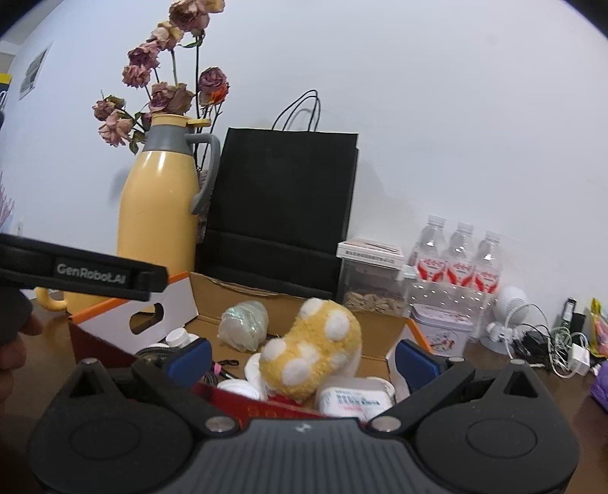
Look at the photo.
- From the camera's point of view, is the box @ (397,329) or point (535,261) farther away?
= point (535,261)
- From the box @ (397,329), how far is point (377,220) (inches)? A rough figure will do.
= 10
- What's the camera depth reading for point (461,95) (inches)? A rough figure will do.
= 17
- Give the 3D distance separating point (176,328) and point (461,95). [inches] A rough figure will do.
= 27
- What distance separates point (377,220) from the camera (inches)? A rough figure will do.
= 21
- Camera-wise, point (495,137) or point (176,328), which is closer?
= point (176,328)
- What is the direct line distance between point (406,197) and point (535,261) (inches)? A rough figure will do.
= 13
- How far is point (495,137) to point (315,128) (inches)? A rough figure will do.
= 15
